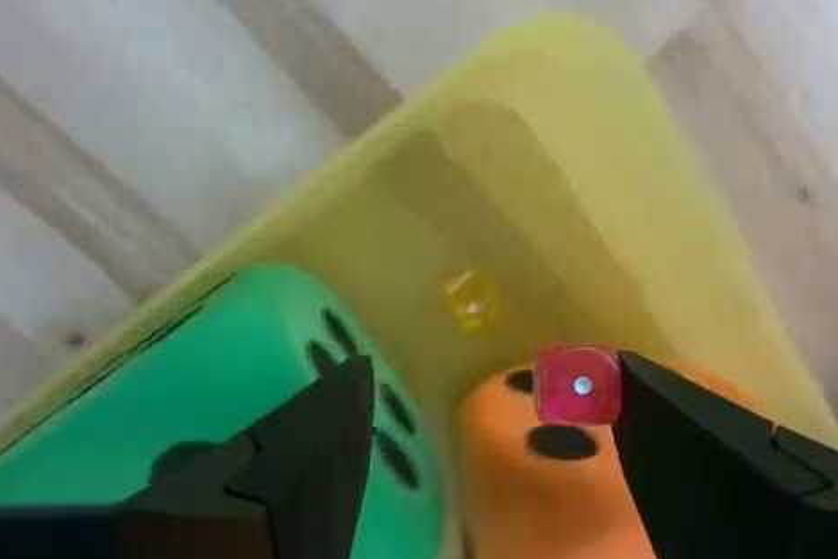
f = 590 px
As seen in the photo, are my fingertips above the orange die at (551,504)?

yes

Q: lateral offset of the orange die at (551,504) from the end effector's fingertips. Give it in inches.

right: 0.5 inches

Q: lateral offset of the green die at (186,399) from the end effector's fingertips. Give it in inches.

left: 2.4 inches

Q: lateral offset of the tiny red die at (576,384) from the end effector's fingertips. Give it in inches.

right: 0.4 inches

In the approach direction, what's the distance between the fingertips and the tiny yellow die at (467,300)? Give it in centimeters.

approx. 7.7 centimeters

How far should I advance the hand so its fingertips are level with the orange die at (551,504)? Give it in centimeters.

approx. 0.7 centimeters

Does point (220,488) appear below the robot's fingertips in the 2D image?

yes

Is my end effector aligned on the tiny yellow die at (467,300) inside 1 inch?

yes

